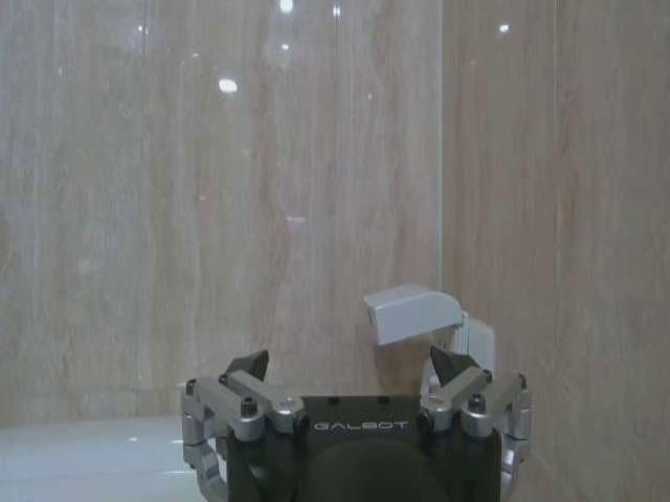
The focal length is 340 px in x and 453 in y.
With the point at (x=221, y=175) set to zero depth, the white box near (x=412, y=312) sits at -13 cm.
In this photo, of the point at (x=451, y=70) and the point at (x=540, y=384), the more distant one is the point at (x=451, y=70).
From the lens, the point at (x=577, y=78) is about 33 cm away.
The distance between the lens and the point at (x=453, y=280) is 53 cm.
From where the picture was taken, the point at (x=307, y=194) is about 52 cm away.
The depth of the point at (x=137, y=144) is 50 cm.
